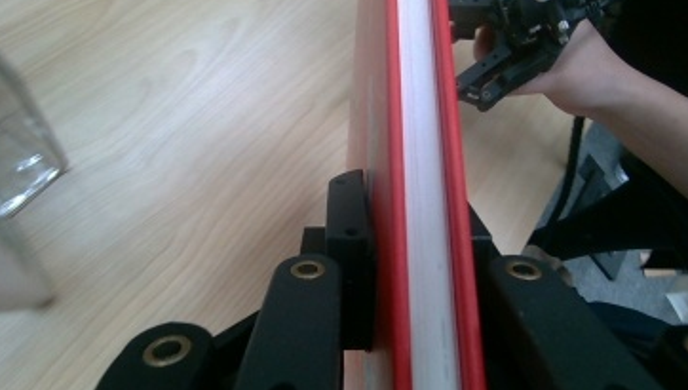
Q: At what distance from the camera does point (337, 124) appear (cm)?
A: 37
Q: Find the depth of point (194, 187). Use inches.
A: 12
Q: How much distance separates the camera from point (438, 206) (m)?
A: 0.07
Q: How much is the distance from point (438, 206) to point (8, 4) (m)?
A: 0.34
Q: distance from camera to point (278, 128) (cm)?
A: 34
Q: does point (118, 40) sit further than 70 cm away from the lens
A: No
